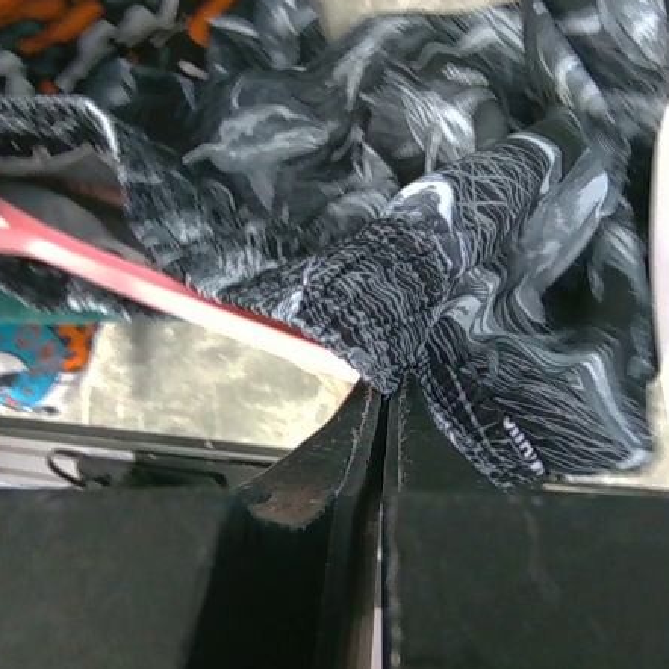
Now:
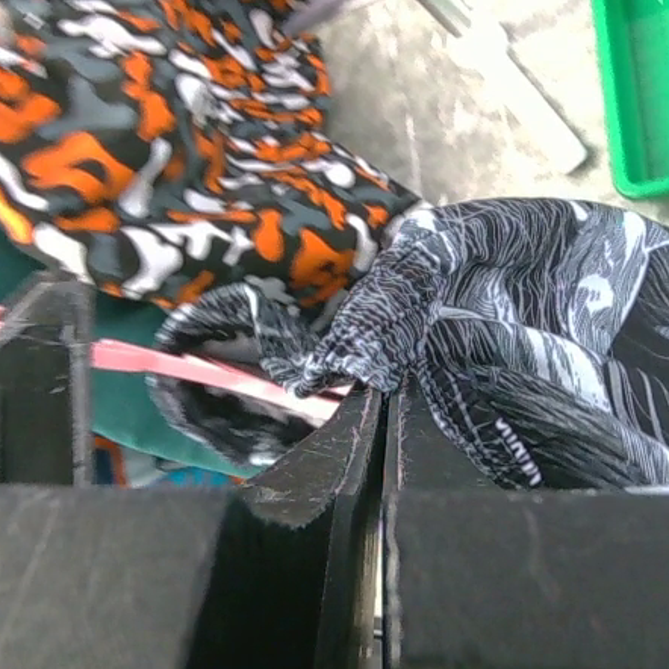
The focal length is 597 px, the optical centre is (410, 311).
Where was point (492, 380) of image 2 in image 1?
moved
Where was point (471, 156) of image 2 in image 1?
out of view
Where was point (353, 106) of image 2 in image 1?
out of view
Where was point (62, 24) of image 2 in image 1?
out of view
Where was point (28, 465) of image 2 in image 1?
out of view
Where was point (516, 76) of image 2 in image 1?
out of view
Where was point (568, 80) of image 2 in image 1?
out of view
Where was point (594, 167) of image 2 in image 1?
out of view
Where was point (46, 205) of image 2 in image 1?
out of view
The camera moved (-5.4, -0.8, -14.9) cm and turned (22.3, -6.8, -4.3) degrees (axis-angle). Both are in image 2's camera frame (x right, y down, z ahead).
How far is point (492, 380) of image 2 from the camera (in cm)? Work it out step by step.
In image 1: it moved, so can't triangulate
Depth ≈ 17.4 cm
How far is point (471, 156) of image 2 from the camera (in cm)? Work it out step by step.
In image 1: out of view, so can't triangulate
Depth ≈ 62.7 cm
